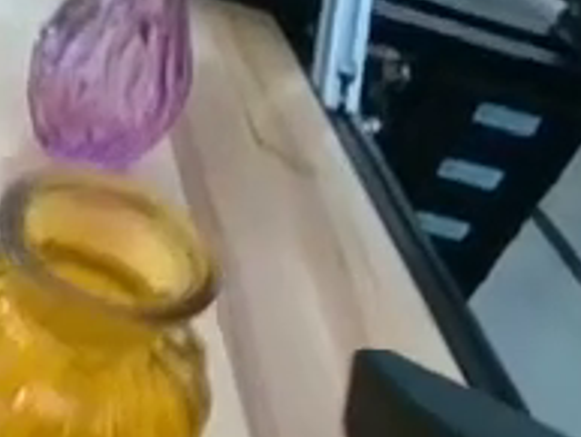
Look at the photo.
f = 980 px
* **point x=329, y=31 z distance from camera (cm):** 54.7
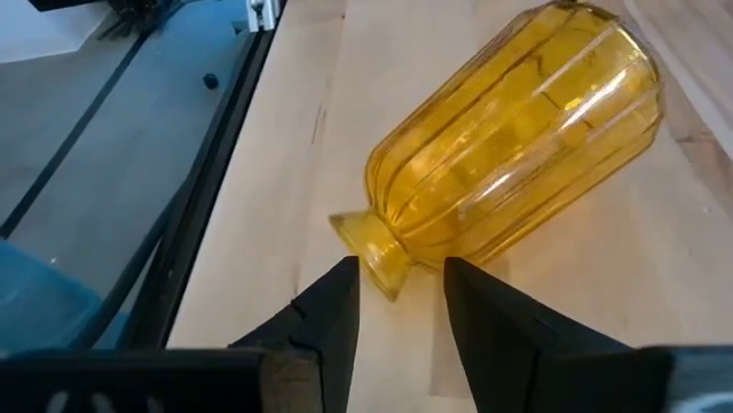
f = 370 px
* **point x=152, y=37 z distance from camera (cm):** 228.0
